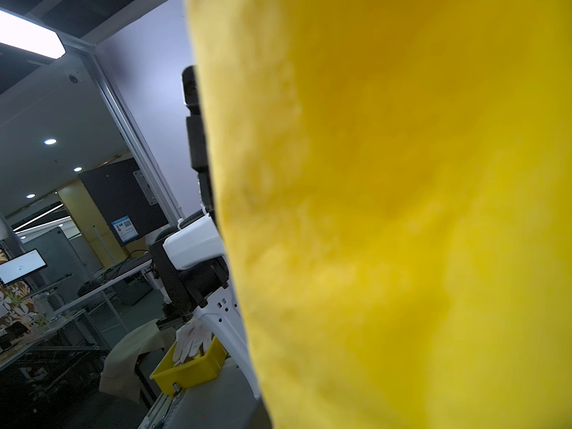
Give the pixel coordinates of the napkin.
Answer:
[444,222]

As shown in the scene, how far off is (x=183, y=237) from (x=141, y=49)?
1.869 feet

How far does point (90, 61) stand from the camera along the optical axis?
66.8 centimetres

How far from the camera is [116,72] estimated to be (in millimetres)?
684

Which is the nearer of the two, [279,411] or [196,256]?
[279,411]

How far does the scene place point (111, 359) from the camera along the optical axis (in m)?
1.608

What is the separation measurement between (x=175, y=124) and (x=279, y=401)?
2.456 ft

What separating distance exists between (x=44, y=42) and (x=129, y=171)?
0.346 m

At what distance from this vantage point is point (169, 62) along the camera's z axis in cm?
64.9

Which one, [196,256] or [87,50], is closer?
[196,256]

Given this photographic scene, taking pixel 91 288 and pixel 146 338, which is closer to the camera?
pixel 91 288

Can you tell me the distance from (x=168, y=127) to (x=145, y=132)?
0.238 feet

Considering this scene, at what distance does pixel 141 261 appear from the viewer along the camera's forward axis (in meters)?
0.817

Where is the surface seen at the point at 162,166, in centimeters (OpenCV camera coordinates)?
(-35.3, -13.1, 73.1)

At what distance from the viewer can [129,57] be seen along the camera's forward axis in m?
0.667

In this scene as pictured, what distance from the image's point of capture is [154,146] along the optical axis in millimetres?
719

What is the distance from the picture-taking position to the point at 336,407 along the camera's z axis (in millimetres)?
60

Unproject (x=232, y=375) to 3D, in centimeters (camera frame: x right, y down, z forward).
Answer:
(-15.2, 44.6, 74.5)
